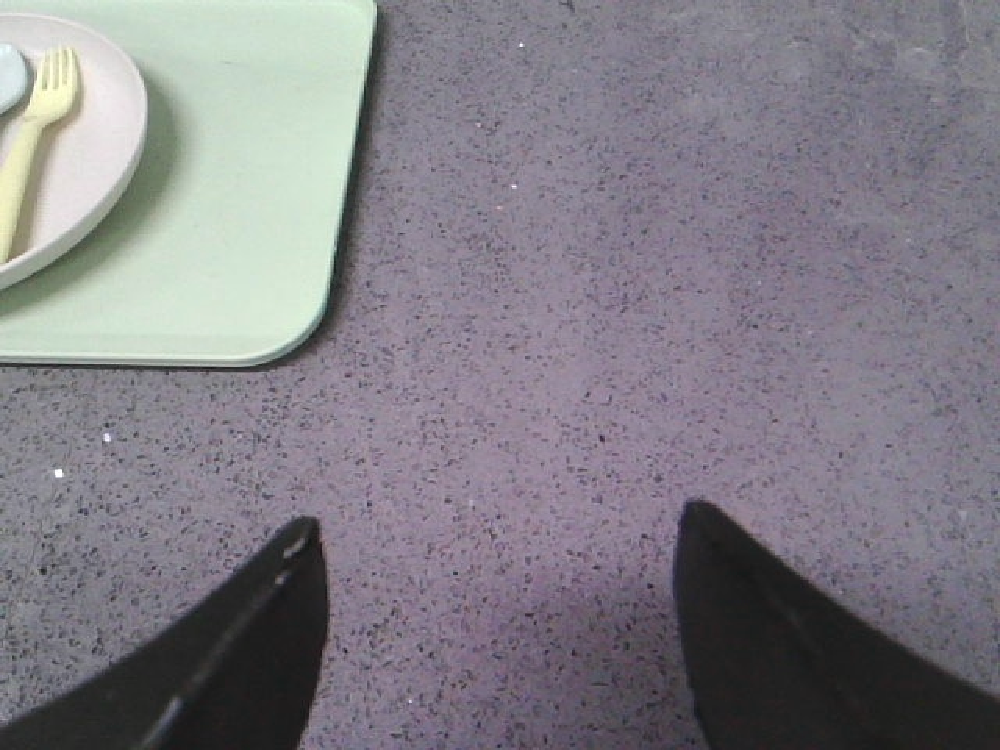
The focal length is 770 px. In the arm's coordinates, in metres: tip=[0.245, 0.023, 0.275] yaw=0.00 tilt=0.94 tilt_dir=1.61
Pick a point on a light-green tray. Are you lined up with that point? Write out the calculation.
Light-green tray: pixel (207, 272)
Going straight down, the gripper lands at: (546, 730)
Offset right in the picture ≈ -0.146 m
Offset up in the picture ≈ 0.192 m
Picture right, in the arm's axes = (cos(yaw), sin(yaw)) = (cos(0.00), sin(0.00)) = (1.000, 0.000)
Picture up, in the arm's axes = (-sin(yaw), cos(yaw)) = (0.000, 1.000)
Move = offset right × picture right + offset up × picture up = -0.146 × (1.000, 0.000) + 0.192 × (0.000, 1.000) = (-0.146, 0.192) m
Goal = tip + move = (0.245, 0.023) + (-0.146, 0.192) = (0.099, 0.215) m
Distance to move = √((-0.146)² + 0.192²) = 0.241 m
Lined up (within 0.02 m)? 0.241 ≥ 0.02, so no
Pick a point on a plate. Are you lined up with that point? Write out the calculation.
Plate: pixel (88, 155)
Going straight down, the gripper lands at: (546, 730)
Offset right in the picture ≈ -0.218 m
Offset up in the picture ≈ 0.266 m
Picture right, in the arm's axes = (cos(yaw), sin(yaw)) = (cos(0.00), sin(0.00)) = (1.000, 0.000)
Picture up, in the arm's axes = (-sin(yaw), cos(yaw)) = (0.000, 1.000)
Move = offset right × picture right + offset up × picture up = -0.218 × (1.000, 0.000) + 0.266 × (0.000, 1.000) = (-0.218, 0.266) m
Goal = tip + move = (0.245, 0.023) + (-0.218, 0.266) = (0.027, 0.289) m
Distance to move = √((-0.218)² + 0.266²) = 0.344 m
Lined up (within 0.02 m)? 0.344 ≥ 0.02, so no
